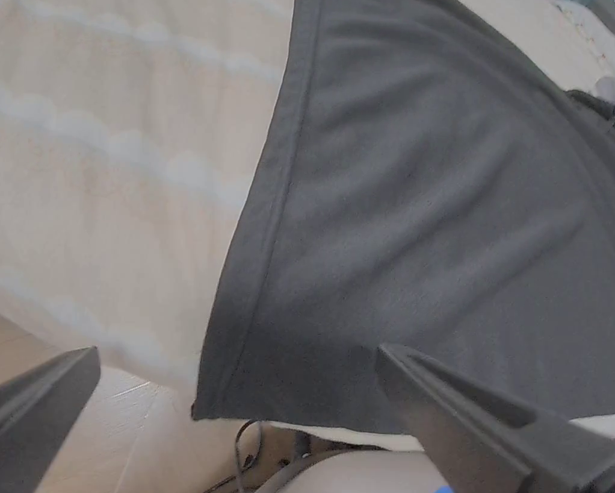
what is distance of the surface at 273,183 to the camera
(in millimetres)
131
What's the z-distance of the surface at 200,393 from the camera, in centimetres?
10.5
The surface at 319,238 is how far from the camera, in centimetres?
13.1
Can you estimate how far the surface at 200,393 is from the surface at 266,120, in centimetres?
12.4
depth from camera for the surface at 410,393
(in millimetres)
85
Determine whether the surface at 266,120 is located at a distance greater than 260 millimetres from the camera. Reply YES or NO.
NO
